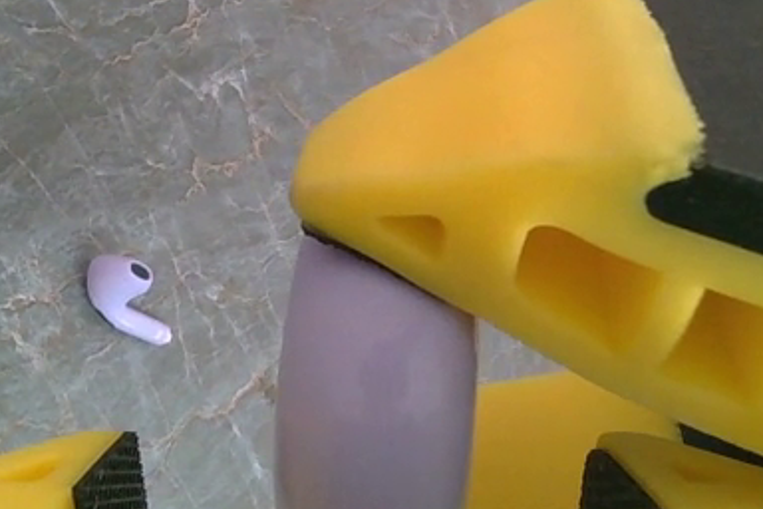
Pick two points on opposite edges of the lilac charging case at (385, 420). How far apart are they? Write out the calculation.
Physical span ≈ 1.9 cm
Opposite edges: (277, 413), (471, 427)
Apparent span = √((471 - 277)² + (427 - 413)²) = 195 px
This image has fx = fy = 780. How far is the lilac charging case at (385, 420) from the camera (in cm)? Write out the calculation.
Distance = focal length · physical span / apparent span = 780 · 1.9 / 195 = 7.6 cm
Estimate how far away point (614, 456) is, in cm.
7.8
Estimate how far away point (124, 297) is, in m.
0.20
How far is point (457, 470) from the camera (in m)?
0.08
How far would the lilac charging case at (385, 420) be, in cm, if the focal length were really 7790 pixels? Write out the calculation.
Distance = focal length · physical span / apparent span = 7790 · 1.9 / 195 = 75.9 cm
